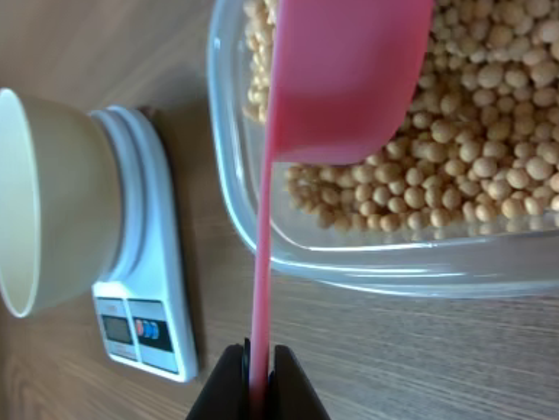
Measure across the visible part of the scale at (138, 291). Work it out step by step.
True span ≈ 21.2 cm
Edges: (114, 107), (150, 372)
Span in pixels = √((150 - 114)² + (372 - 107)²) = 267 px
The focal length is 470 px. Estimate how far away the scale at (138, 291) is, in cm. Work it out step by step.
Distance from the camera = focal length · true span / span in pixels = 470 · 21.2 / 267 = 37.3 cm
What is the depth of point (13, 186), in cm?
41.2
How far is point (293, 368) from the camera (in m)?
0.081
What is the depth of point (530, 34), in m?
0.128
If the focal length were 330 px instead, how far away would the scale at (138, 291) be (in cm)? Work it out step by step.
Distance from the camera = focal length · true span / span in pixels = 330 · 21.2 / 267 = 26.2 cm
